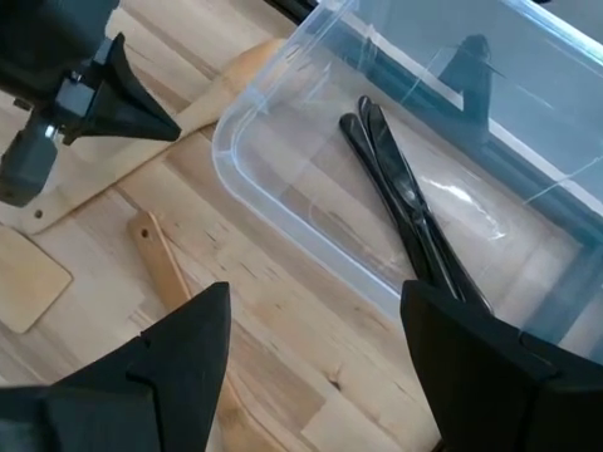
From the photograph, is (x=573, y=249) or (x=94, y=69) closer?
(x=94, y=69)

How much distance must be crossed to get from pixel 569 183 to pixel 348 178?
0.176 metres

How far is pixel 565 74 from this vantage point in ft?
0.821

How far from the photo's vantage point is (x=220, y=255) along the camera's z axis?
0.350 m

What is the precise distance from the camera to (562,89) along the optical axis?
0.856 ft

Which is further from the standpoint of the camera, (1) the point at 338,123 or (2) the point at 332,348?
(1) the point at 338,123

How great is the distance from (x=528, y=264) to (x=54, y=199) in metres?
0.418

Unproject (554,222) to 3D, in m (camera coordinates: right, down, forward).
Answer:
(0.219, -0.003, 0.361)

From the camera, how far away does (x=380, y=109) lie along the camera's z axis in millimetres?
372

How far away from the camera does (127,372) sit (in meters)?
0.059

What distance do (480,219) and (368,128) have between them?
126 mm

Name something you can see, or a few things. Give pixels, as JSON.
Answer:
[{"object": "clear bin", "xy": [478, 151]}]

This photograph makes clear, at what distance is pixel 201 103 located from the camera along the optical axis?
370mm

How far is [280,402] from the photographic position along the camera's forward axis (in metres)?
0.330

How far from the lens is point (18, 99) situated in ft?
0.849

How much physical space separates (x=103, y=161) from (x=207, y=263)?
135mm

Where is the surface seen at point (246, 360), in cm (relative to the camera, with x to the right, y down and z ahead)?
(-4.6, 11.2, 33.5)

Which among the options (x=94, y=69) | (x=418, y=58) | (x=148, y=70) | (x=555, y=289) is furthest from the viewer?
(x=148, y=70)
